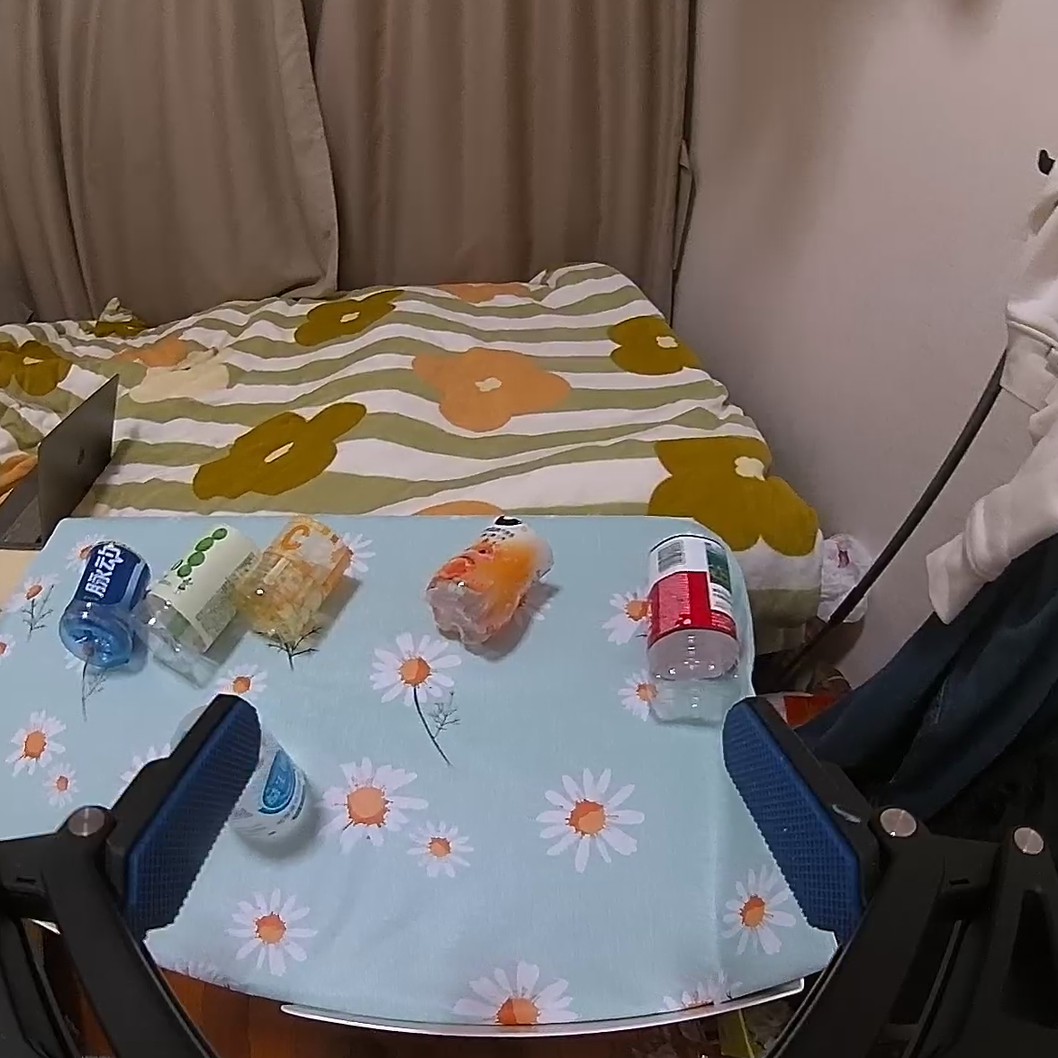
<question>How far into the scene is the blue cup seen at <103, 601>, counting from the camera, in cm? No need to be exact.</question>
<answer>35 cm</answer>
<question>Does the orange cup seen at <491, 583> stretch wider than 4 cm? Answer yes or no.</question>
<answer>Yes</answer>
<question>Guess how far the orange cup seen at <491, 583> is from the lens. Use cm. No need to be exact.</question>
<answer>37 cm</answer>
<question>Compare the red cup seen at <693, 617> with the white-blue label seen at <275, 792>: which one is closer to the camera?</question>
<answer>The white-blue label</answer>
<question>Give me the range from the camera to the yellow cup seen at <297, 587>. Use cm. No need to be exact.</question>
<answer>37 cm</answer>
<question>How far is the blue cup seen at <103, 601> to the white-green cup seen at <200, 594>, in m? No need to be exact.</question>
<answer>0.09 m</answer>
